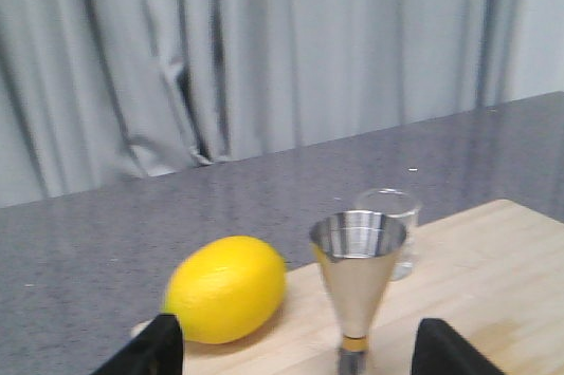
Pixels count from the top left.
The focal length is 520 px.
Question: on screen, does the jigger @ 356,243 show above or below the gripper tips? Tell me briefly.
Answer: In the camera image, the jigger @ 356,243 is above the gripper tips.

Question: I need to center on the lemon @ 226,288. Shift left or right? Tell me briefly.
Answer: Measured against the claw, the lemon @ 226,288 lies left.

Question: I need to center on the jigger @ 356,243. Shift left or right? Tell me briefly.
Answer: Measured against the claw, the jigger @ 356,243 lies right.

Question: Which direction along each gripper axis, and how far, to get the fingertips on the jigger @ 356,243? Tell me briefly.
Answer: It's 30 millimeters right, 40 millimeters down and 143 millimeters forward.

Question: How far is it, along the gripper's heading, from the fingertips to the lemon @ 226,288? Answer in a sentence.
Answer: The along-axis distance from the fingertips to the lemon @ 226,288 works out to 190 millimeters.

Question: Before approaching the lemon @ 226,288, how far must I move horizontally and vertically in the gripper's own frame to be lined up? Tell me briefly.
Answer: You'd move 44 millimeters left and 93 millimeters down.

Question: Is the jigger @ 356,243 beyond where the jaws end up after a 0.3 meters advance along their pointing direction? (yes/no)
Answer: no

